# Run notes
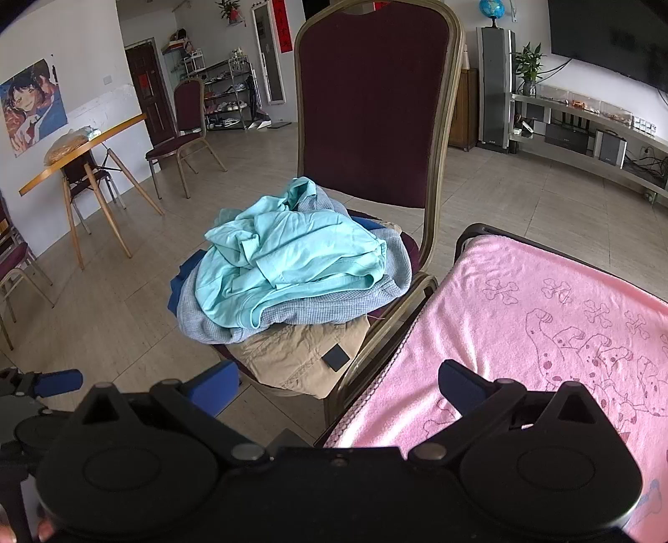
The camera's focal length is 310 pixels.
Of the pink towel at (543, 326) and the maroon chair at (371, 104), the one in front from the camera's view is the pink towel.
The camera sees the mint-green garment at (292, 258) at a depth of 39.5 centimeters.
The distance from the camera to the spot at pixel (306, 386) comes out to 36.8 centimeters.
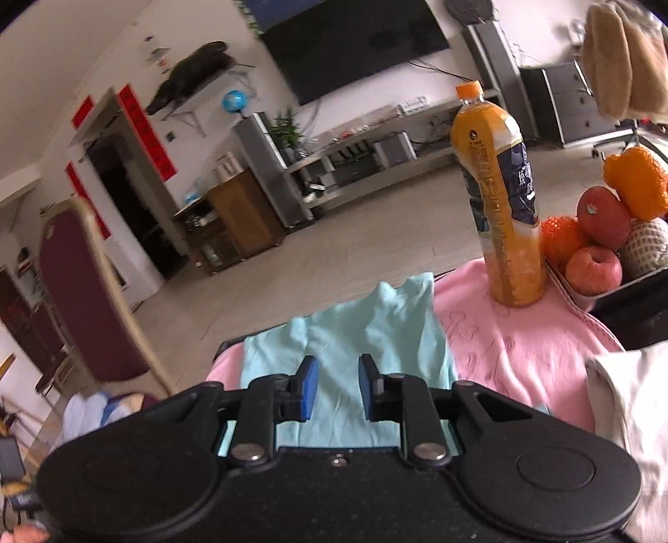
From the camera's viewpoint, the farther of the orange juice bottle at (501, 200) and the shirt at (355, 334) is the shirt.
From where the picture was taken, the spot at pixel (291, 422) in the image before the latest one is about 74.8 centimeters away.
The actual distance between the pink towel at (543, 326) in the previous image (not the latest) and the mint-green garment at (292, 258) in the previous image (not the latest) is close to 41.1 centimeters.
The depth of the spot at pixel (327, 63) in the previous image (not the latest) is 51.6 centimeters.
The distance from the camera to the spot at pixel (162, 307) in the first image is 116.4 centimeters.
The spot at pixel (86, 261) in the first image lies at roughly 163.9 centimeters from the camera.
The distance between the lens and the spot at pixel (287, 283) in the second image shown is 175.3 centimeters.
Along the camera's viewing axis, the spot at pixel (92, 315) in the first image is 119.8 centimeters out.
